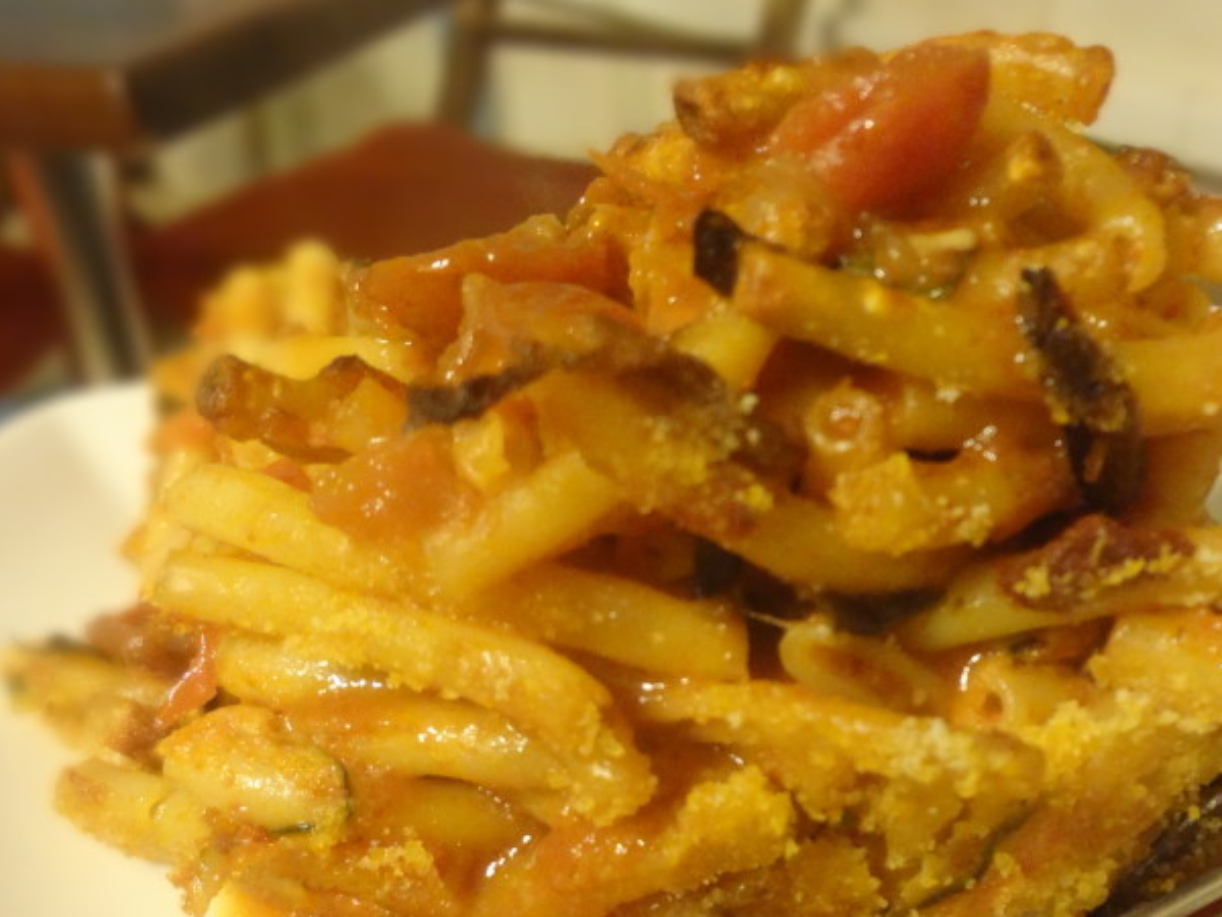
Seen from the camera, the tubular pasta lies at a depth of 17.3 cm.
